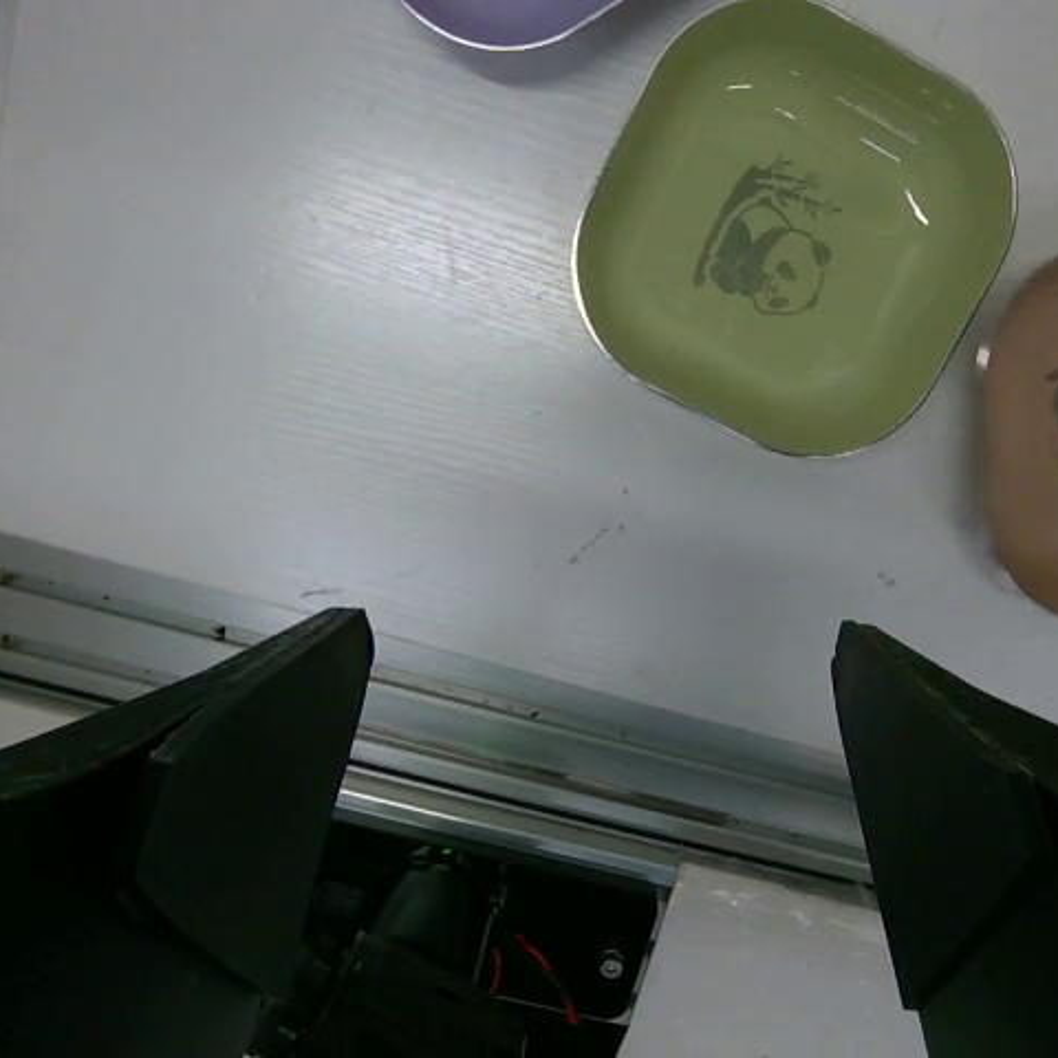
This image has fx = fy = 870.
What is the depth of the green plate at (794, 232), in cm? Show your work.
Real span ≈ 14.7 cm
Opposite edges: (692, 409), (893, 50)
Span in the image = sqrt((893 - 692)^2 + (409 - 50)^2) = 411 px
Depth = focal length * real span / span in the image = 870 * 14.7 / 411 = 31.1 cm
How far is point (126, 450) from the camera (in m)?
0.357
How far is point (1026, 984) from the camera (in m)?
0.076
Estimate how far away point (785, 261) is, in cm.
34.2
